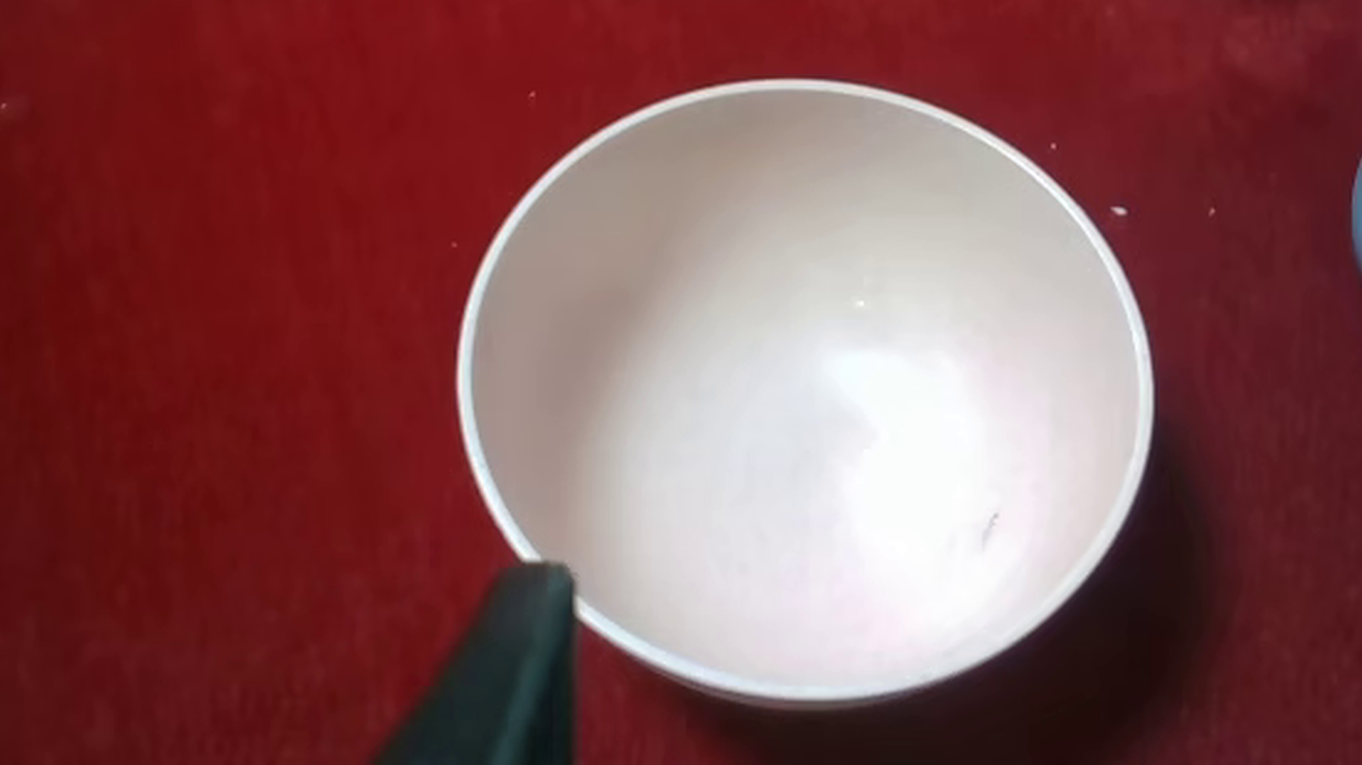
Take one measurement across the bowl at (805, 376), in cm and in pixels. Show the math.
Real span ≈ 14.4 cm
Edges: (570, 153), (1039, 622)
Span in pixels = √((1039 − 570)² + (622 − 153)²) = 663 px
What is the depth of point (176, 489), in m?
0.371
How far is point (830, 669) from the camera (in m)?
0.321
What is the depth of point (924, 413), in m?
0.362
